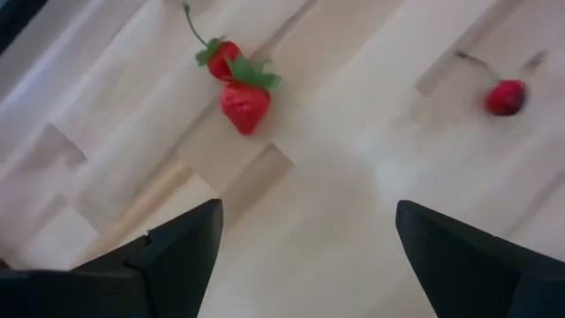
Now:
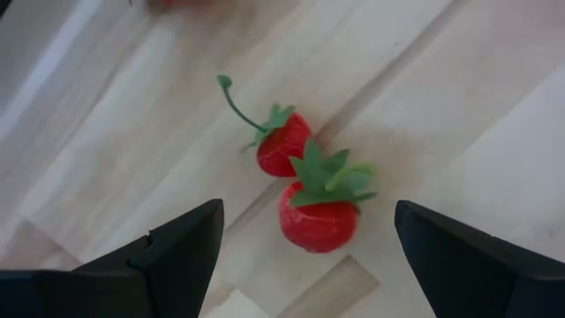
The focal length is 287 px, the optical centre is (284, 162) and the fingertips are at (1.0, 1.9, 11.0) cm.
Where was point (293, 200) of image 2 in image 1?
[228, 88]
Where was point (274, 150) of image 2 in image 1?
[217, 58]
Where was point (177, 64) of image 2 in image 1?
[162, 19]
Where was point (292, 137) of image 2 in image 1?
[228, 50]
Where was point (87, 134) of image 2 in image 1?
[105, 63]
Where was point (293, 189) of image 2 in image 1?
[229, 82]
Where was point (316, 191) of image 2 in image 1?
[241, 78]
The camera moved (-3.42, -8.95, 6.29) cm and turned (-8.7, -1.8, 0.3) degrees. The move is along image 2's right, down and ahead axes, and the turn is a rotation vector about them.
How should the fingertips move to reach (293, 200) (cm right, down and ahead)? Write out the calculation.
In image 1: (228, 88)
Lens distortion: small
Corrected for the turn = (228, 88) rotated by (8.7, 1.8, -0.3) degrees = (234, 40)
Parallax in y = 40 - 200 = -160 px
Pixels from centre = 40 - 162 = -122 px
Depth = (focal length * move down - pixels from centre * move ahead) / parallax = (287 * (-8.95) - (-122) * 6.29) / (-160) = (-2568.65 - (-767.38)) / (-160) = -1801.27 / (-160) = 11.3 cm
Right of the camera = (x - centre x) * depth / focal length = (293 - 284) * 11.3 / 287 = 0.4 cm
Down from the camera = (y - centre y) * depth / focal length = (200 - 162) * 11.3 / 287 = 1.5 cm
Offset = (right, down, depth) - fingertips = (0.4, 1.5, 11.3) - (1.0, 1.9, 11.0) = (-0.6, -0.4, 0.3) cm
Is that point where the fingertips would close? yes
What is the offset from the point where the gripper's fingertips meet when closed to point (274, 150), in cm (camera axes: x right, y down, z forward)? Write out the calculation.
In image 1: (217, 58)
Lens distortion: small
Corrected for the turn = (217, 58) rotated by (8.7, 1.8, -0.3) degrees = (221, 7)
Parallax in y = 7 - 150 = -143 px
Pixels from centre = 7 - 162 = -155 px
Depth = (focal length * move down - pixels from centre * move ahead) / parallax = (287 * (-8.95) - (-155) * 6.29) / (-143) = (-2568.65 - (-974.95)) / (-143) = -1593.7 / (-143) = 11.1 cm
Right of the camera = (x - centre x) * depth / focal length = (274 - 284) * 11.1 / 287 = -0.4 cm
Down from the camera = (y - centre y) * depth / focal length = (150 - 162) * 11.1 / 287 = -0.5 cm
Offset = (right, down, depth) - fingertips = (-0.4, -0.5, 11.1) - (1.0, 1.9, 11.0) = (-1.4, -2.4, 0.1) cm
Is that point where the fingertips would close? no
